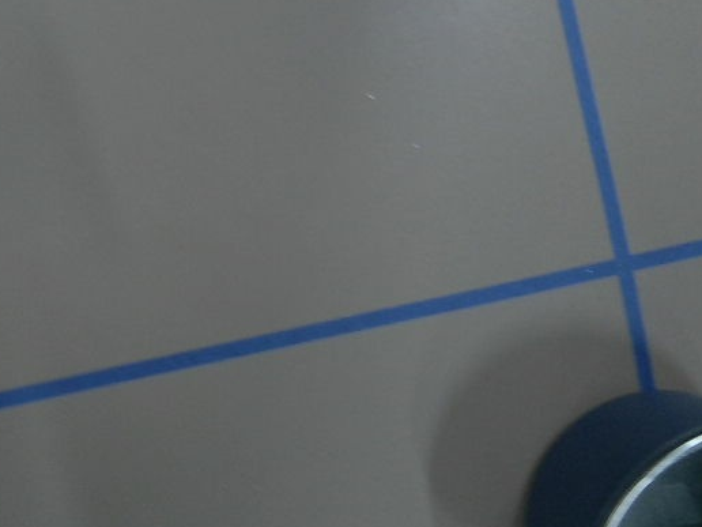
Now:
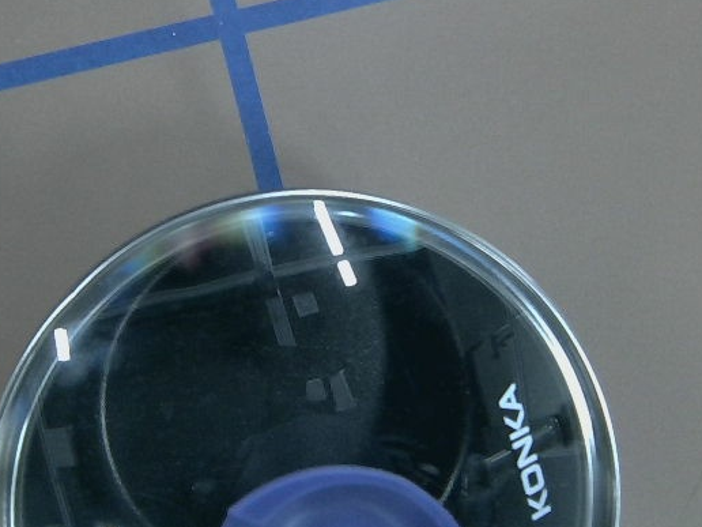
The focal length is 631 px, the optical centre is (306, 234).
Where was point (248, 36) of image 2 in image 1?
[635, 273]
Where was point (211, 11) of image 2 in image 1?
[613, 256]
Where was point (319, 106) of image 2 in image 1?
[678, 321]
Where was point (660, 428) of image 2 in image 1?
out of view
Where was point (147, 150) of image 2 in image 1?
[569, 347]
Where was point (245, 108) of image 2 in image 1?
[632, 321]
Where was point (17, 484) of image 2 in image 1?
out of view
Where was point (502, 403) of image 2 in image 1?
out of view
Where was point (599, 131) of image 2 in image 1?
out of view
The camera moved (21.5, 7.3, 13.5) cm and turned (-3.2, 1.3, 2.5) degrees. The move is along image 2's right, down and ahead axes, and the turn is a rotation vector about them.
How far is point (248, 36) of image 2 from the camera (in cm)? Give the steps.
Same point in image 1: (635, 273)
Lens distortion: small
With the camera's turn undone = (635, 273) rotated by (3.2, -1.3, -2.5) degrees = (617, 224)
Disparity in x = 617 − 248 = 369 px
Pixels from centre = 617 − 306 = 311 px
Depth = (focal length × move right − pixels from centre × move ahead) ÷ disparity = (631 × 21.5 − 311 × 13.5) ÷ 369 = (13566.5 − 4198.5) ÷ 369 = 9368 ÷ 369 = 25.4 cm
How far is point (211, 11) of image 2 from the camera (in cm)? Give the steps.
Same point in image 1: (613, 256)
Lens distortion: small
With the camera's turn undone = (613, 256) rotated by (3.2, -1.3, -2.5) degrees = (595, 208)
Disparity in x = 595 − 211 = 384 px
Pixels from centre = 595 − 306 = 289 px
Depth = (focal length × move right − pixels from centre × move ahead) ÷ disparity = (631 × 21.5 − 289 × 13.5) ÷ 384 = (13566.5 − 3901.5) ÷ 384 = 9665 ÷ 384 = 25.2 cm
